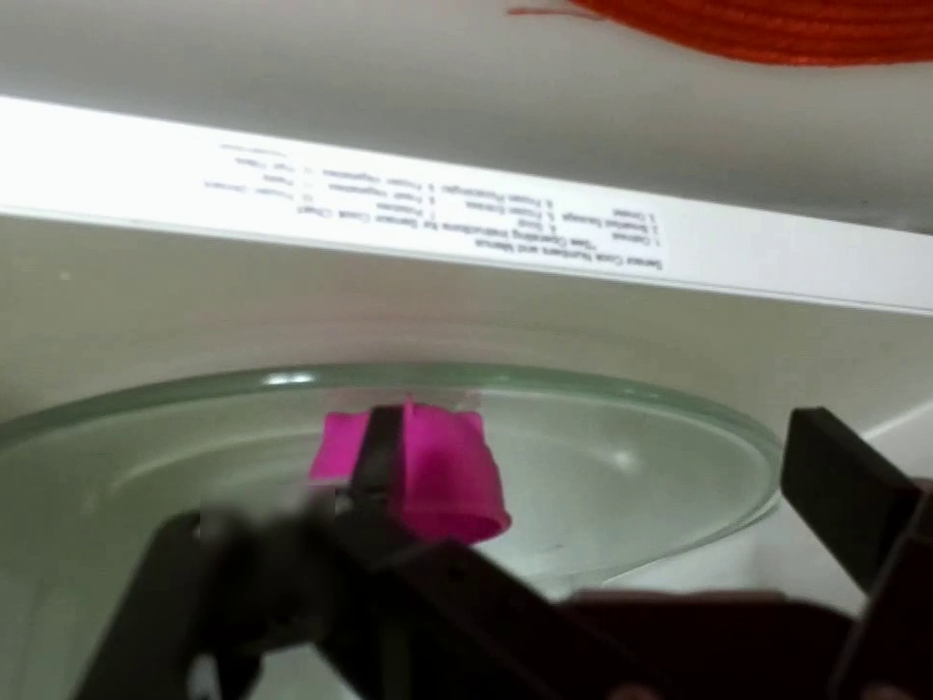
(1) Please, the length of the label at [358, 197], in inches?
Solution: 4.8 in.
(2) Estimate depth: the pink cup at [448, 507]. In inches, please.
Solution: 7.3 in.
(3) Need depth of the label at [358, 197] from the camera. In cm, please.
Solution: 17.7 cm.
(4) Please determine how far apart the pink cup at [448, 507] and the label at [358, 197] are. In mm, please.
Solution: 82 mm.
